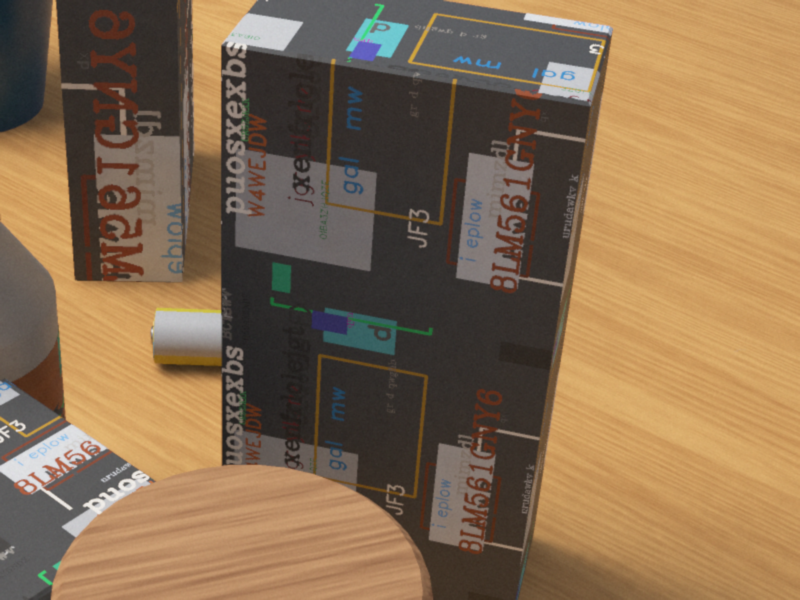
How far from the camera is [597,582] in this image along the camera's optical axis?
0.43 metres

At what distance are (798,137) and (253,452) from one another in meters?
0.36

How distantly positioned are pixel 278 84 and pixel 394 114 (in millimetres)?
27

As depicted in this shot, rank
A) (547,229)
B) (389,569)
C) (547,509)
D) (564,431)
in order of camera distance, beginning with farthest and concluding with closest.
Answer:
(564,431), (547,509), (547,229), (389,569)

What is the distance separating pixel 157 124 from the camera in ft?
1.65

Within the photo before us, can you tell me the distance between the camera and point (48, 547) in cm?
32.7

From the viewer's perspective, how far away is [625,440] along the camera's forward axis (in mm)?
484

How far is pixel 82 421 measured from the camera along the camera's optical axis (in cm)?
47.4

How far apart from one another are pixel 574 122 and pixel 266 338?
0.324ft

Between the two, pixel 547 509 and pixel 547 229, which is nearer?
pixel 547 229

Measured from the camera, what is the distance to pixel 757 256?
22.84 inches

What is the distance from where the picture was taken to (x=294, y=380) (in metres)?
0.38

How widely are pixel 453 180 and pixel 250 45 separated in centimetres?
5.3

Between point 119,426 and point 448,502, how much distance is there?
131mm

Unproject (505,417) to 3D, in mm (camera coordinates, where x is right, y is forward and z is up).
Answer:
(26, 371, -29)

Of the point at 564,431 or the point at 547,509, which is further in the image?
the point at 564,431

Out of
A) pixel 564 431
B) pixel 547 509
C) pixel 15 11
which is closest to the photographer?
pixel 547 509

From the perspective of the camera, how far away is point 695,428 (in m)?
0.49

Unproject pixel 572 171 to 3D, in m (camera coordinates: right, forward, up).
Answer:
(0.037, 0.330, 0.028)

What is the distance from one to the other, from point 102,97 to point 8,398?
0.16 m

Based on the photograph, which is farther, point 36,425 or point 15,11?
point 15,11

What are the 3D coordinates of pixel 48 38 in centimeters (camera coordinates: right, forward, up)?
(-14.4, 62.2, 10.7)

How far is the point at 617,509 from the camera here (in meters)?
0.46
